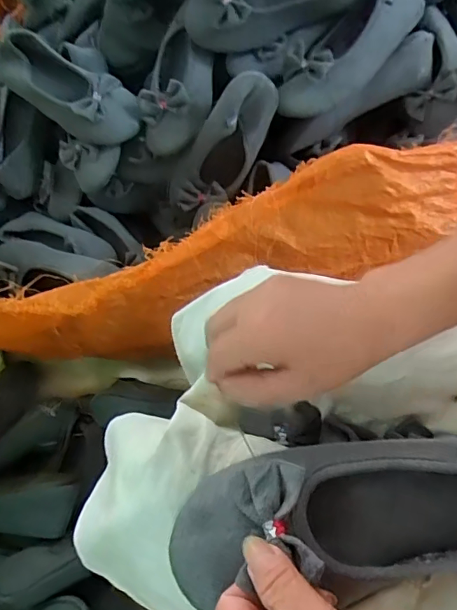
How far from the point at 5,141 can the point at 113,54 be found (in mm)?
235

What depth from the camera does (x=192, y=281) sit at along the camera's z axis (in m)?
0.655

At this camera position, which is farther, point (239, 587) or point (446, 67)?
point (446, 67)

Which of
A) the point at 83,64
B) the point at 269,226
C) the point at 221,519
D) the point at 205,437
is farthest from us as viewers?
the point at 83,64

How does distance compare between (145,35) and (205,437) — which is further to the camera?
(145,35)

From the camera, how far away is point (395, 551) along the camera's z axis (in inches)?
12.28

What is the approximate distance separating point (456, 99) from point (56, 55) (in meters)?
0.575

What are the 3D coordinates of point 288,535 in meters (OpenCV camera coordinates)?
(0.034, 0.129, 0.274)

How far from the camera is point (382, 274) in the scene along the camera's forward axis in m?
0.320

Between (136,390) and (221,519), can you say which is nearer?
(221,519)

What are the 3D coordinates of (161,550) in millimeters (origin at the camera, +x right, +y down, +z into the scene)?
(-45, 167, 334)

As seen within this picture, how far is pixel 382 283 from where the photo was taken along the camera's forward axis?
315 mm

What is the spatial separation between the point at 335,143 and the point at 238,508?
0.603m

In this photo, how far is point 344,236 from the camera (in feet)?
2.030

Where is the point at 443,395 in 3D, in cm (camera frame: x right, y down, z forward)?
(16.3, 6.8, 36.9)

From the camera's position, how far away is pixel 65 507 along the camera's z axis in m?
0.653

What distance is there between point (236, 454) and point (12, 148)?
0.698 meters

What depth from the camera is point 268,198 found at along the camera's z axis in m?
0.581

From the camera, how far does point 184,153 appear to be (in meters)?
0.738

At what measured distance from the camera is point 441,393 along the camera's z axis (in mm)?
369

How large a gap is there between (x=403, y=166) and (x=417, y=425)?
1.060 ft

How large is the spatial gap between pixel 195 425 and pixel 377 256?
363 mm

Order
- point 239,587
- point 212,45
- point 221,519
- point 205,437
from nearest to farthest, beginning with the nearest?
point 239,587
point 221,519
point 205,437
point 212,45
